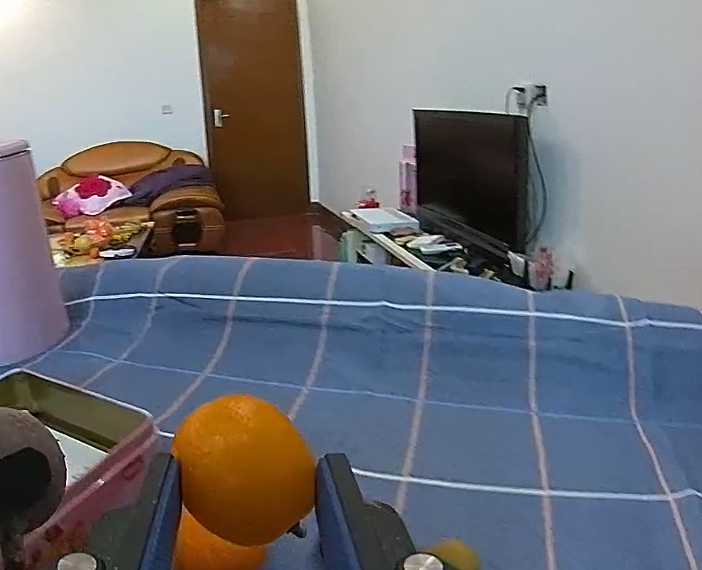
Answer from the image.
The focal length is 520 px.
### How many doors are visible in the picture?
One door.

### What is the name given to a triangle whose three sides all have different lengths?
A triangle whose three sides all have different lengths is called a scalene triangle.

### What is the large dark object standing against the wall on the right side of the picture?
A flat-screen television.

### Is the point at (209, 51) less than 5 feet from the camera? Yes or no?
No

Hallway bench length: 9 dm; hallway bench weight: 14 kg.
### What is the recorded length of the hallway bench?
The recorded length of the hallway bench is 9 dm.

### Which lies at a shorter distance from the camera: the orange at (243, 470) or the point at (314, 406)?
The orange at (243, 470)

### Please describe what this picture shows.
A gripper holds an orange fruit above a table with a blue checked cloth, in a room with a brown leather sofa, a closed door and a television.

